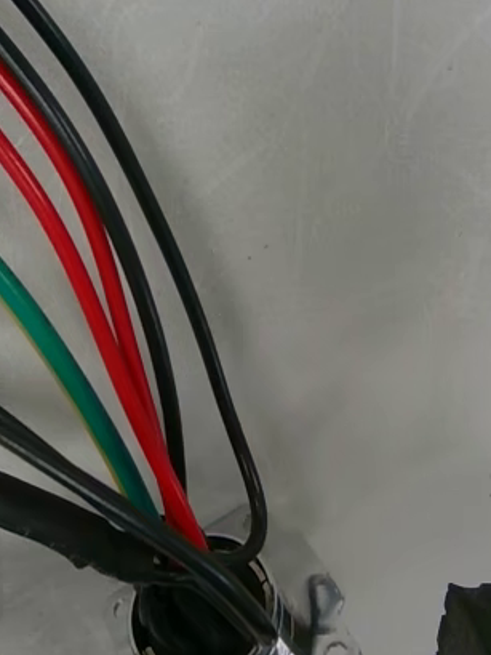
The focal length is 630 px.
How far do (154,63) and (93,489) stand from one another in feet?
0.19

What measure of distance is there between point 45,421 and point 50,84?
0.05m

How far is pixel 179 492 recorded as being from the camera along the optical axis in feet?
0.31

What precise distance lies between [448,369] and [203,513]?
0.166 feet

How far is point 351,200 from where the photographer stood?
3.86 inches

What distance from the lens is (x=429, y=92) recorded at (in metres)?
0.10

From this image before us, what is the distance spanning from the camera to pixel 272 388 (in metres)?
0.10

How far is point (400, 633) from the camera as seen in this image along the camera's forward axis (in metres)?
0.13

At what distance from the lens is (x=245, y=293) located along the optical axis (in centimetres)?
9.8

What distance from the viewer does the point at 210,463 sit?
10.7 cm

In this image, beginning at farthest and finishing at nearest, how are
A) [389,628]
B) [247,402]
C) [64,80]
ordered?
1. [389,628]
2. [247,402]
3. [64,80]

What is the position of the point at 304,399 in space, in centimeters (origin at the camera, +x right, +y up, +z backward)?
(1.0, -1.2, -10.8)

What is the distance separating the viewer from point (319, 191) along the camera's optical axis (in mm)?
96

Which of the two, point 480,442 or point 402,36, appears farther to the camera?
point 480,442

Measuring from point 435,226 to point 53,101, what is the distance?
62 millimetres

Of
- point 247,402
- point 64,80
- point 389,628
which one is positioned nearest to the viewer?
point 64,80

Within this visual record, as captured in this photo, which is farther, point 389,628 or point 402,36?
point 389,628

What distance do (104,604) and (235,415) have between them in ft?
0.14

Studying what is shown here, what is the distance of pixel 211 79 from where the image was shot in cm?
8.6

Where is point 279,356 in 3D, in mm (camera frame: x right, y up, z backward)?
(5, -5, -103)

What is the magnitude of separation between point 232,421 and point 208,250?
2.9 centimetres

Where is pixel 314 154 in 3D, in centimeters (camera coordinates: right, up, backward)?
(1.0, 2.6, -9.4)

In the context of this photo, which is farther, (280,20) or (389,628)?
(389,628)
